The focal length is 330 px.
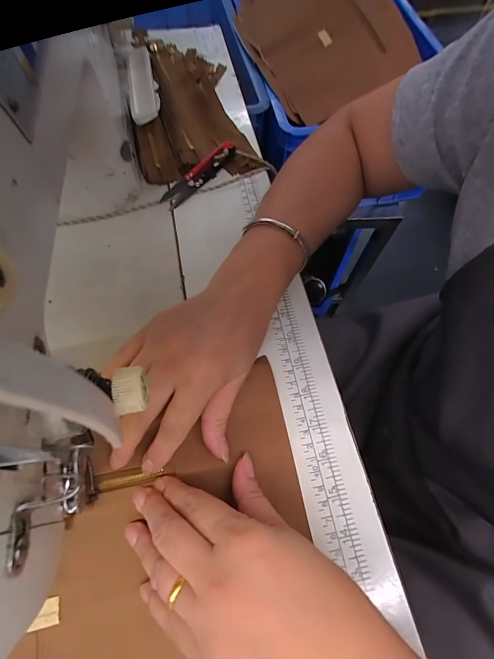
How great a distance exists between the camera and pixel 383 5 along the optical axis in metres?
0.637

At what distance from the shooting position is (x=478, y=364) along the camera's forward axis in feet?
0.780

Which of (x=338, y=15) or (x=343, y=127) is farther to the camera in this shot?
(x=338, y=15)

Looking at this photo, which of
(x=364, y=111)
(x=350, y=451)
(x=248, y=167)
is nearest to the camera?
(x=350, y=451)

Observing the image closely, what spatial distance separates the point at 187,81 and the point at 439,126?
1.027 ft

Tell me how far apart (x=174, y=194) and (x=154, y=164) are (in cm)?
4.3

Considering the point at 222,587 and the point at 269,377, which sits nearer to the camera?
the point at 222,587

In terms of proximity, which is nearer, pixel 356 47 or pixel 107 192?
pixel 107 192

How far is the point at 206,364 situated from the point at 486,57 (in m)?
0.273

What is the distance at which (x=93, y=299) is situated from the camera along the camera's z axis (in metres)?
0.303

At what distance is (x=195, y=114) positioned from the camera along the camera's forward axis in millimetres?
391

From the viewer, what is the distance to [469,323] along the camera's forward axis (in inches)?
9.72

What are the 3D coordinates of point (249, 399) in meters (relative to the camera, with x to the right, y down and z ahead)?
(0.002, 0.057, 0.269)

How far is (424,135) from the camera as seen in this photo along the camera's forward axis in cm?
26.4

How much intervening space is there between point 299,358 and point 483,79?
234 mm

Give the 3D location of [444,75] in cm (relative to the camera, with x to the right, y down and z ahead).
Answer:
(14.6, -18.7, 24.5)

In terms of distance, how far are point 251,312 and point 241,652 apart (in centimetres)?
18.4

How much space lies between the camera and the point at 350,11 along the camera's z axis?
545 millimetres

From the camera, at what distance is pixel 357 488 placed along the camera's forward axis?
0.808 ft

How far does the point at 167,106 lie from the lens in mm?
385

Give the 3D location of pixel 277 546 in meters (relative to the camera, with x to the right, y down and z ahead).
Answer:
(0.017, 0.116, 0.179)

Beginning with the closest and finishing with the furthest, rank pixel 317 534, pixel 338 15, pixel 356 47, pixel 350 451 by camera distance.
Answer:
pixel 317 534
pixel 350 451
pixel 338 15
pixel 356 47

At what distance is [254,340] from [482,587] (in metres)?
0.339
